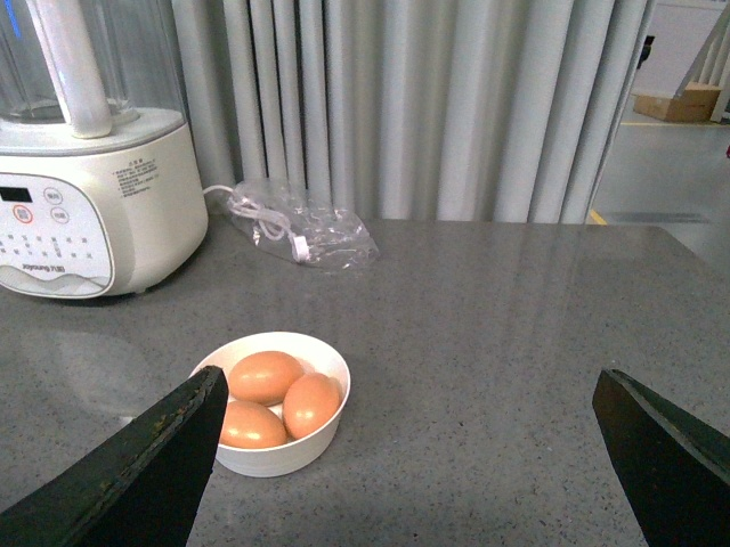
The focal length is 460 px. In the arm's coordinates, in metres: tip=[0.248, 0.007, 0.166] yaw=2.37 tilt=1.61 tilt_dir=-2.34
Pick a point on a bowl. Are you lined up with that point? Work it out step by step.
Bowl: at (280, 459)
Going straight down, the gripper lands: below the image
Offset right in the image ≈ -0.070 m
Offset up in the image ≈ 0.128 m
Image right, in the arm's axes = (cos(yaw), sin(yaw)) = (cos(2.37), sin(2.37)) = (-0.717, 0.697)
Image up, in the arm's axes = (-sin(yaw), cos(yaw)) = (-0.697, -0.717)
Move = offset right × image right + offset up × image up = -0.070 × (-0.717, 0.697) + 0.128 × (-0.697, -0.717) = (-0.039, -0.141) m
Target = tip + move = (0.248, 0.007) + (-0.039, -0.141) = (0.209, -0.134) m
Length of the move = √((-0.039)² + (-0.141)²) = 0.146 m
Lined up (within 0.02 m)? 0.146 ≥ 0.02, so no
